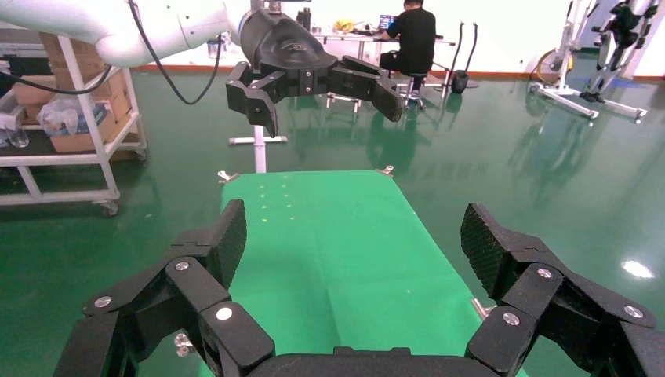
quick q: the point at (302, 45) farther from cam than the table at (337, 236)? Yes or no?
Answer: No
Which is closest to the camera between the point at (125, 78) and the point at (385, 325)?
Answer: The point at (385, 325)
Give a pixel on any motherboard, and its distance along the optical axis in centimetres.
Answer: I can't tell, because I don't see any motherboard.
